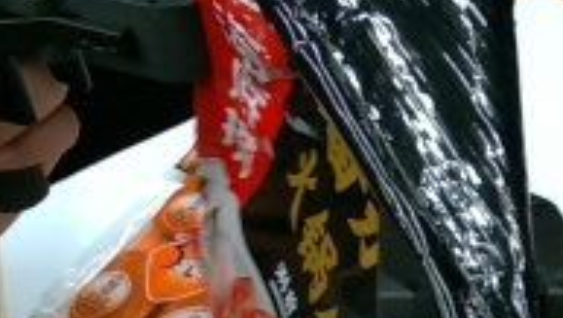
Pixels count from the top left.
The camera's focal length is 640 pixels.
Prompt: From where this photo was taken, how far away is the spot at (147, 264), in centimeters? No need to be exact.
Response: 42 centimeters

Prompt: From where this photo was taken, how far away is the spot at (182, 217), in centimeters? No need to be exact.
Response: 45 centimeters

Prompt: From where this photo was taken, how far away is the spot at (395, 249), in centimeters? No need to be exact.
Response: 8 centimeters

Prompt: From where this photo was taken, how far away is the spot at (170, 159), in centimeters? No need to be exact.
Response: 54 centimeters

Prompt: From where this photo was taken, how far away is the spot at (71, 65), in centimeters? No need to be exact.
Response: 25 centimeters

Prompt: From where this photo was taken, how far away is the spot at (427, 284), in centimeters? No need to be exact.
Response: 8 centimeters

